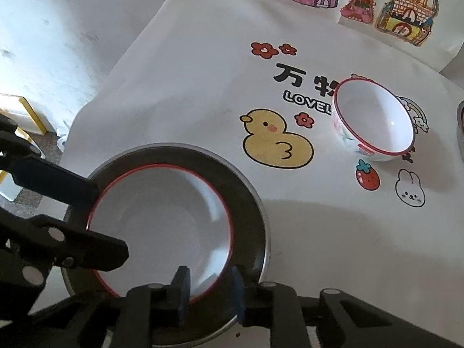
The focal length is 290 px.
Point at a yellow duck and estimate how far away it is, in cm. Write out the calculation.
Location: (275, 144)
Opposite edges: (241, 115), (300, 168)
Apparent span = √((300 - 241)² + (168 - 115)²) = 79 px
Actual span ≈ 7.1 cm
Distance from the camera = focal length × actual span / apparent span = 290 × 7.1 / 79 = 26.1 cm
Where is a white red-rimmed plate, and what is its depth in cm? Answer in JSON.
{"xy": [160, 229], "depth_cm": 15.9}
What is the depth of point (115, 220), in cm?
15.7
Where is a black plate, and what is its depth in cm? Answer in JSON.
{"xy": [246, 198], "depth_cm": 15.0}
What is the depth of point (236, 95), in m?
0.263
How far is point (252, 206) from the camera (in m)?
0.149
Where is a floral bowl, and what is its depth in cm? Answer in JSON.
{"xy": [374, 120], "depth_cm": 24.5}
